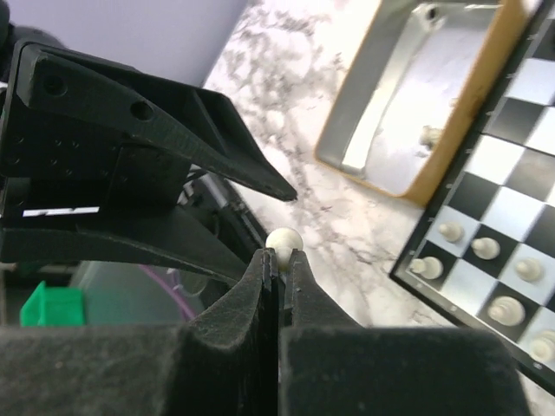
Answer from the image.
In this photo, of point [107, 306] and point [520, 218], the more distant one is point [107, 306].
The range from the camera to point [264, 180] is 0.181 meters.
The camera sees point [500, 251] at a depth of 0.262 meters.
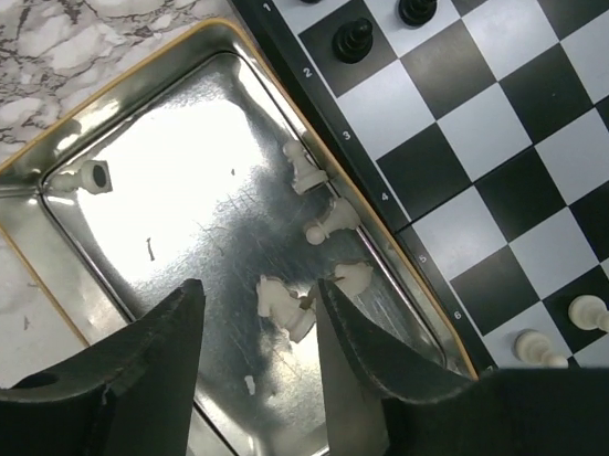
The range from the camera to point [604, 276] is 0.224 meters.
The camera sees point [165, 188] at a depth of 0.218 meters.
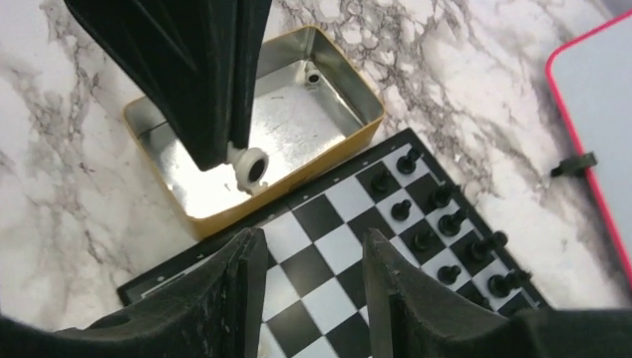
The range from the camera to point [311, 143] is 0.398 meters.
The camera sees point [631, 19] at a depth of 0.408 meters.
